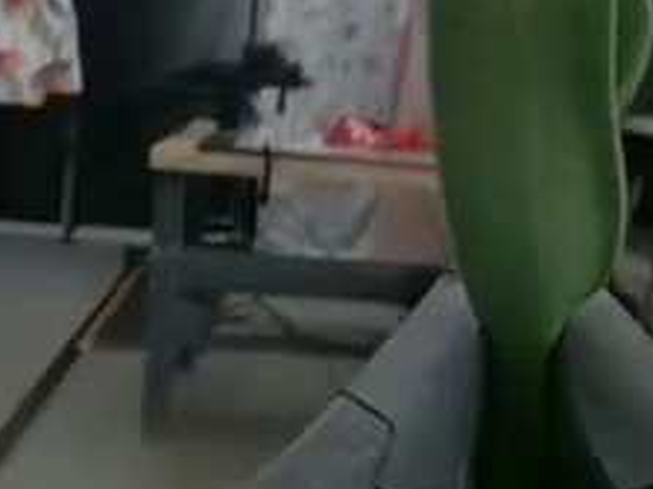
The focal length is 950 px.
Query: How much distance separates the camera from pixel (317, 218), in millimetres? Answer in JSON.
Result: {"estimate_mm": 2860}
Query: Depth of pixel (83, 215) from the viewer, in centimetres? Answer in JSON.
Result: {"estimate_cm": 490.8}
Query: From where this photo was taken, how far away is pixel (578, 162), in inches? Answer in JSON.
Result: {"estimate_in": 3.3}
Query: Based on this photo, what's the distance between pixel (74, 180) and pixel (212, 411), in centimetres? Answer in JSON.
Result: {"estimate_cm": 224.0}
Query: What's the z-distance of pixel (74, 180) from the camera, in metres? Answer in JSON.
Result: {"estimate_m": 4.879}
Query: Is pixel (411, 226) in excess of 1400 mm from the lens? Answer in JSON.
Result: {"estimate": true}
